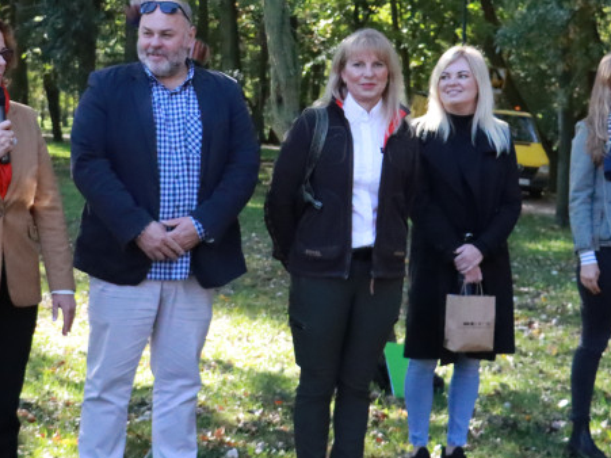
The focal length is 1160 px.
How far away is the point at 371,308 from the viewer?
5.36 m

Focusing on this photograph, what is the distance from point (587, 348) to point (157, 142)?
278 centimetres

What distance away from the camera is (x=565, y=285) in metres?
13.2

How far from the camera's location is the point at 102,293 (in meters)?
5.14

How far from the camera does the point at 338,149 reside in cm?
527

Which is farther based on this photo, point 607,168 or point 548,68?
point 548,68

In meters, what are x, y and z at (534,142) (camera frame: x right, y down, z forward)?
(5.32, -2.01, 27.24)

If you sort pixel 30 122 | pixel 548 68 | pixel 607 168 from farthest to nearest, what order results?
1. pixel 548 68
2. pixel 607 168
3. pixel 30 122

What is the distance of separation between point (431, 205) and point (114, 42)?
25.8 metres

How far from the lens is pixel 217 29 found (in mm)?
35348

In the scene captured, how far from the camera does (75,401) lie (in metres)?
7.33

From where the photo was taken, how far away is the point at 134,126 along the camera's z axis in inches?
200

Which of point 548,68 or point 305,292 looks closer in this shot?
point 305,292

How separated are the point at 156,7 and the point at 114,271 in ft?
3.87

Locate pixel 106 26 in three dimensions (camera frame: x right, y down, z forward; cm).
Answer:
(-489, -498, 2800)

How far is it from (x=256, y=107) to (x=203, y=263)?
33.5 metres

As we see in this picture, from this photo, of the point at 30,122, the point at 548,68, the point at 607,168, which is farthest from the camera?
the point at 548,68

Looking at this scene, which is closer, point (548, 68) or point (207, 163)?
point (207, 163)

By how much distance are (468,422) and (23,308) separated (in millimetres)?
2501

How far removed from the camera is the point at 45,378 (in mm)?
7904

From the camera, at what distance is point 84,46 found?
25355 mm

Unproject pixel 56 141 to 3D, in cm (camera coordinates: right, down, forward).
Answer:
(-879, -307, 4025)

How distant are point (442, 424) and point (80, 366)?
2719 mm
